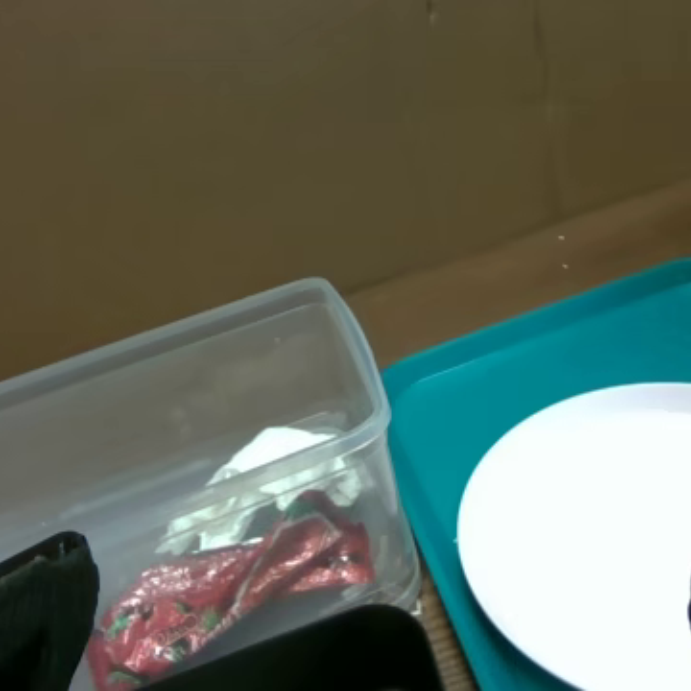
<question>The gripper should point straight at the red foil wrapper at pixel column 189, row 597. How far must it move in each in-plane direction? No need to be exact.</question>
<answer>Left: 97 millimeters, down: 162 millimeters.</answer>
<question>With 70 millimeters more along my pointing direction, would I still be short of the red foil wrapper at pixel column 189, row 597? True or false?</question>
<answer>True.</answer>
